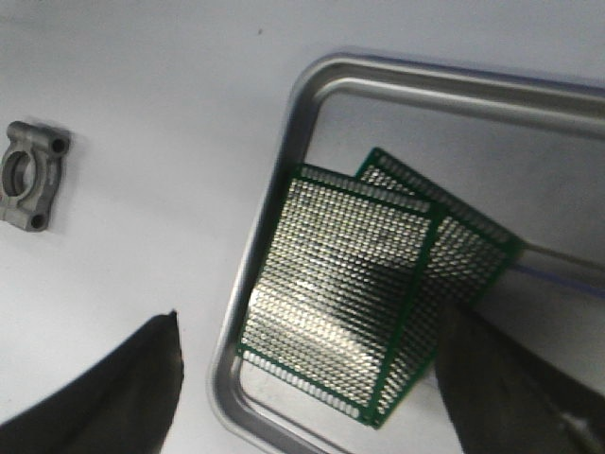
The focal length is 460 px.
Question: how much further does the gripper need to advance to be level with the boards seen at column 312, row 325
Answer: Ignoring sideways offset, the boards seen at column 312, row 325 is ahead of the fingertips along the gripper's pointing direction by 0.054 m.

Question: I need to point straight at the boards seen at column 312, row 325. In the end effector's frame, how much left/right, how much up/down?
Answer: The sideways and vertical offset from the gripper's axis to the boards seen at column 312, row 325 is 0.001 m to the right and 0.030 m down.

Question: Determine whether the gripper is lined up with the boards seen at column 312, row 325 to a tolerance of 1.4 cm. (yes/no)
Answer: no

